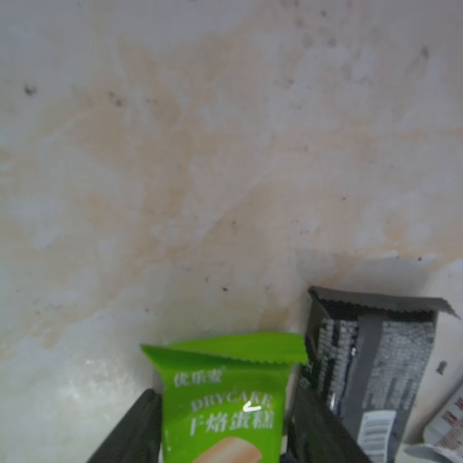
Which side edge of the image, right or left, would the black packet seen at x=368, y=333 reach first if pushed sideways along the shortest route out?
A. right
B. left
A.
From the camera's view, can you rule out the black packet seen at x=368, y=333 being to the right of the green packet seen at x=224, y=377?
A. yes
B. no
B.
